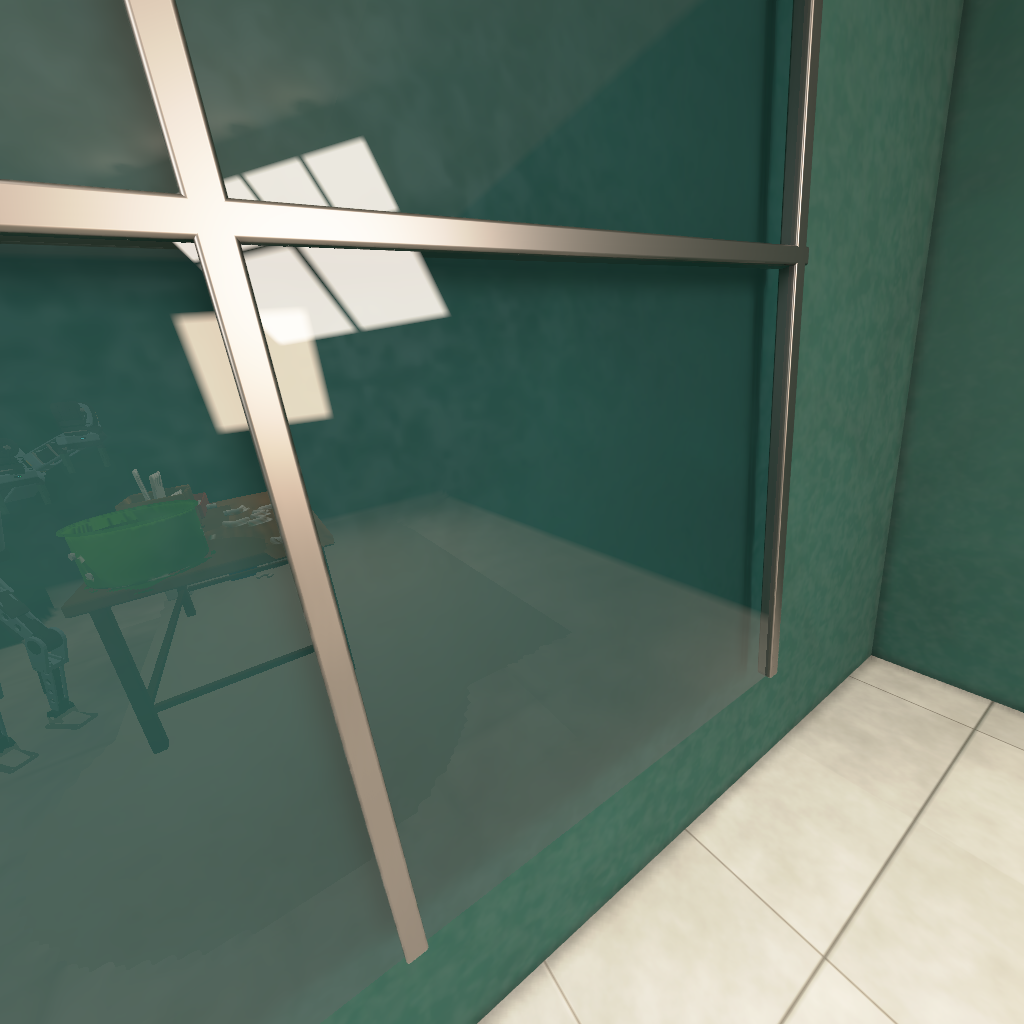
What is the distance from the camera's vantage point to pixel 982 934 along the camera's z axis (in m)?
0.94

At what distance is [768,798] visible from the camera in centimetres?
128.1

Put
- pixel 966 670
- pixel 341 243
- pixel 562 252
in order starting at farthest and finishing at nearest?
pixel 966 670 > pixel 562 252 > pixel 341 243

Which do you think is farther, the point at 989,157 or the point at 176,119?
the point at 989,157

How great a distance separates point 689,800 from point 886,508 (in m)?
1.26

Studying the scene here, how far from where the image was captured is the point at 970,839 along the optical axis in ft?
3.66

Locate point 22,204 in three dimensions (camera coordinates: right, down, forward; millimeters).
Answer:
(-364, -228, 320)

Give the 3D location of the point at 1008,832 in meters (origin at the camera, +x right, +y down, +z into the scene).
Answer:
(1.290, 0.833, 1.121)

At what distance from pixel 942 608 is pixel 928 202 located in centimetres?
134.7

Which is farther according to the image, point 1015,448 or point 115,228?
point 1015,448

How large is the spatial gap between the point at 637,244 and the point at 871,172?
99.3cm

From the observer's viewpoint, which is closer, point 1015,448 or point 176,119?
point 176,119

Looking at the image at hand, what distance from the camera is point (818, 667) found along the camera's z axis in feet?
5.00

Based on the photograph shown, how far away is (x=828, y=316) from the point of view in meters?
1.12

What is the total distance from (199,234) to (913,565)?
219.6 cm

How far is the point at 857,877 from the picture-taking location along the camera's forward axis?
3.501 ft

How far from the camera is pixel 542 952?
97.8cm

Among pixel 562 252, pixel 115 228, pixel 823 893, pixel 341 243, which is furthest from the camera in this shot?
pixel 823 893

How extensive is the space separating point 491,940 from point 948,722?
5.332 feet

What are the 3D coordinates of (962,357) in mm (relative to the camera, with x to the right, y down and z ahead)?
(1425, -489, 1364)

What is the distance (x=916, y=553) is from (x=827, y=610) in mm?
465

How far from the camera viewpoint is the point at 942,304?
4.501 ft

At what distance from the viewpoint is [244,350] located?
40.8 cm
